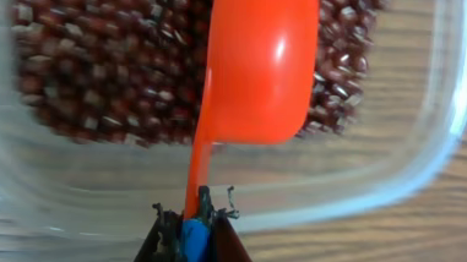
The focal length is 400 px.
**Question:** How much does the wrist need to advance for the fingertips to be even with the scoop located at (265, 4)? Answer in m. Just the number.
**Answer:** 0.041

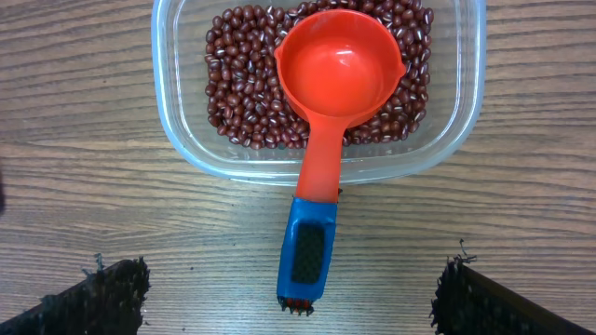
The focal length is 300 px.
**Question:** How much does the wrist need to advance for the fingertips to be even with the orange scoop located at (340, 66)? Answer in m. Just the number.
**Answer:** 0.112

